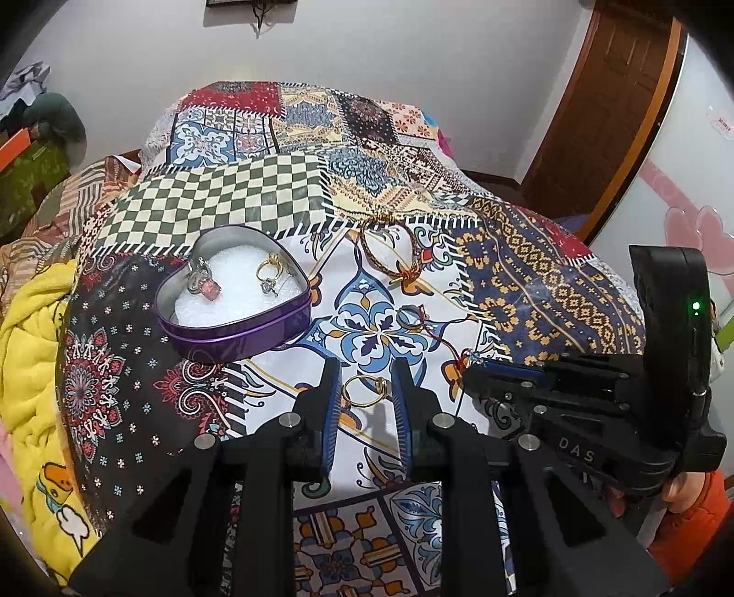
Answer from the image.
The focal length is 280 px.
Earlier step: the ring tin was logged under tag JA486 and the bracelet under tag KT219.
Query: How much greater is the camera distance to the spot at pixel (436, 247) than to the spot at pixel (532, 352)?
Result: 44 millimetres
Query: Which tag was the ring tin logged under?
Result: JA486
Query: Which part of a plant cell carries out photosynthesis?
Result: The chloroplast
Query: does the camera sit more than 91 millimetres from the purple heart-shaped tin at (234, 294)
True or false?
Result: true
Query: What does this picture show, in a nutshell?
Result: It shows black grippers working over a patterned cloth with jewellery and a purple heart-shaped tin of rings on it.
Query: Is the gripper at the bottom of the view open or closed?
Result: The gripper is open.
Query: what depth is the patchwork bedspread at (527, 275) at
Result: 260 millimetres
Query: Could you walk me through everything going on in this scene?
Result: A bed or similar surface is covered with a colourful patchwork-patterned cloth, and on it sit a purple heart-shaped tin holding rings on a white lining, plus a bracelet and other small pieces of jewellery. Black gripper jaws reach in from the bottom around a gold-coloured ring, while another black gripper marked DAS comes in from the right, held by a hand in an orange sleeve. Behind are a pale wall, a brown door and a yellow fabric item off to the left.
